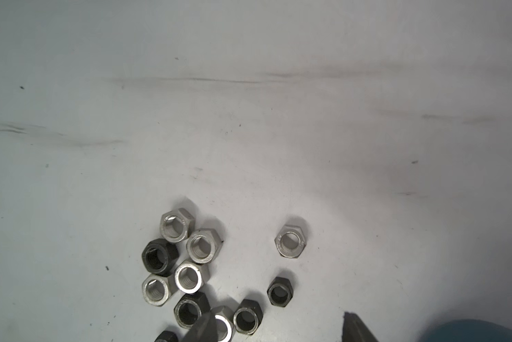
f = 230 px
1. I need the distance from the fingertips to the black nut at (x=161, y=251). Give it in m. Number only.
0.137
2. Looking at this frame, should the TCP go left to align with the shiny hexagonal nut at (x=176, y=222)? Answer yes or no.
Yes.
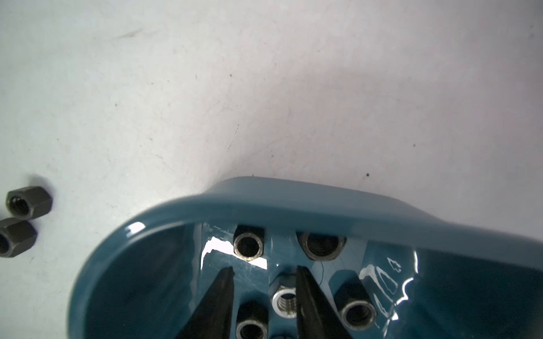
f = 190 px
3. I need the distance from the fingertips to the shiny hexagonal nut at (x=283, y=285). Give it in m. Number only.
0.024
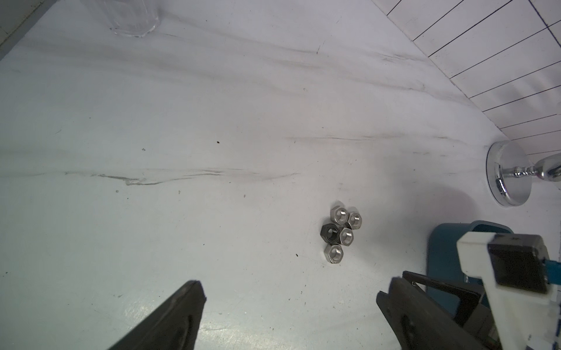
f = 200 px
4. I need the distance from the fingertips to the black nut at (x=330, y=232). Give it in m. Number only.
0.202
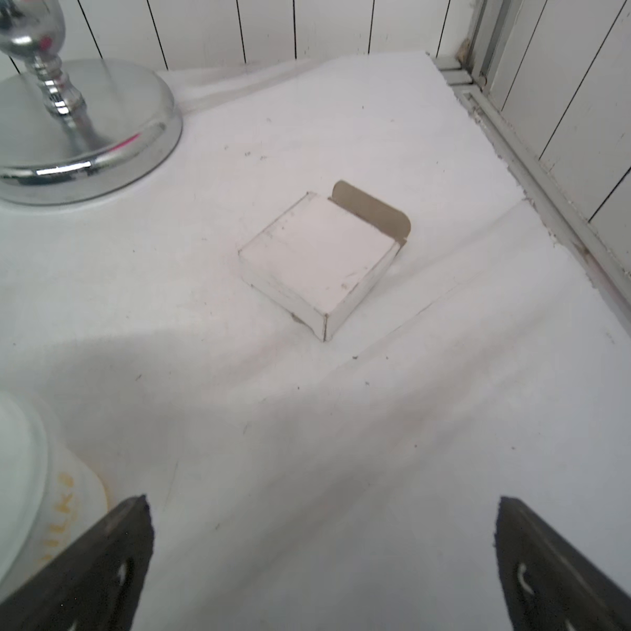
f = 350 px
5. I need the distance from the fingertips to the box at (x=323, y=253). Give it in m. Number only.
0.126
